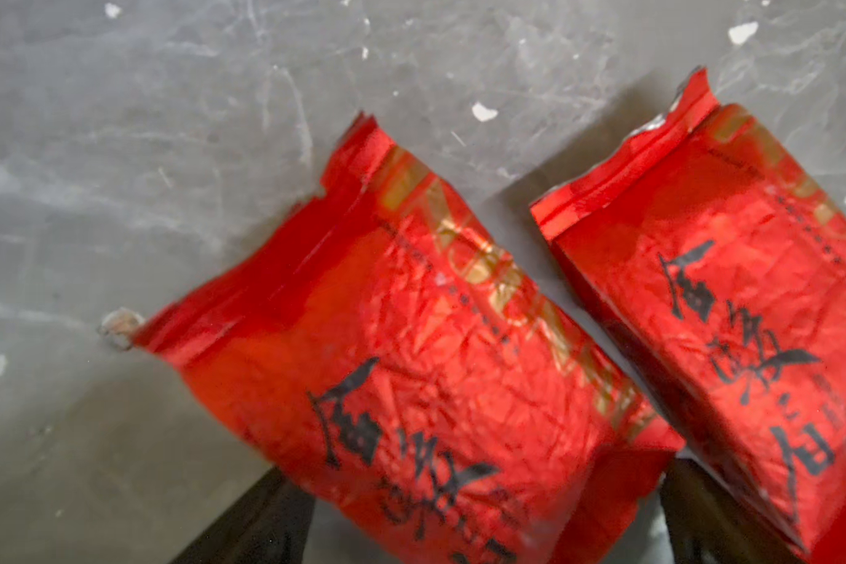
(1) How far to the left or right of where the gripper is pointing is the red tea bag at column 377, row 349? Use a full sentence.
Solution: I need to move sideways to line up with the red tea bag at column 377, row 349, and the move is 1.9 centimetres to the left.
